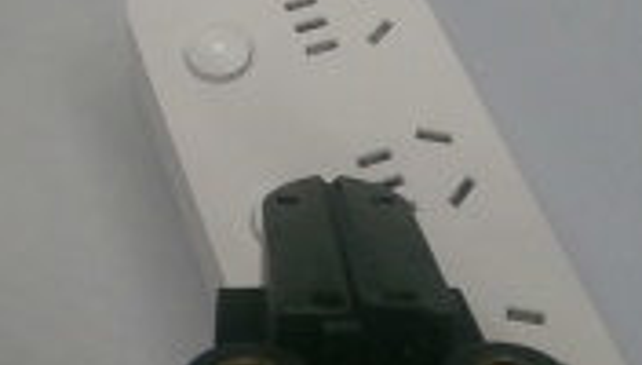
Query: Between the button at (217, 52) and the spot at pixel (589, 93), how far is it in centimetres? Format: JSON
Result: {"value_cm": 11}
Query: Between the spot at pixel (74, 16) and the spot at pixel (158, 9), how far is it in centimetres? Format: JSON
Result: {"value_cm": 4}
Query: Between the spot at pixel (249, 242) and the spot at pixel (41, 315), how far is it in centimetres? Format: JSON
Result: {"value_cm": 6}
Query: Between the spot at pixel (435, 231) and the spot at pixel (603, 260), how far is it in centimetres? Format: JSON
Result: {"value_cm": 6}
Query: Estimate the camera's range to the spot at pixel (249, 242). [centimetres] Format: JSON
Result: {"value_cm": 16}
